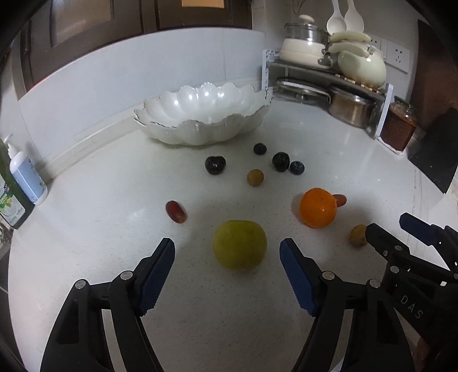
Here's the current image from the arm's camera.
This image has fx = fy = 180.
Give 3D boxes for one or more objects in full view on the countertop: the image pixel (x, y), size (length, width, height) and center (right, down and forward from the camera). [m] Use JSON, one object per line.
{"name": "small yellow fruit", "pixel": [239, 245], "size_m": [0.043, 0.036, 0.045], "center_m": [0.010, 0.058, 0.148]}
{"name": "orange fruit", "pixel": [318, 207], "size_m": [0.041, 0.036, 0.034], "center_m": [0.099, 0.029, 0.180]}
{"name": "small yellow fruit", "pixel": [255, 177], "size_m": [0.022, 0.014, 0.018], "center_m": [0.035, -0.008, 0.233]}

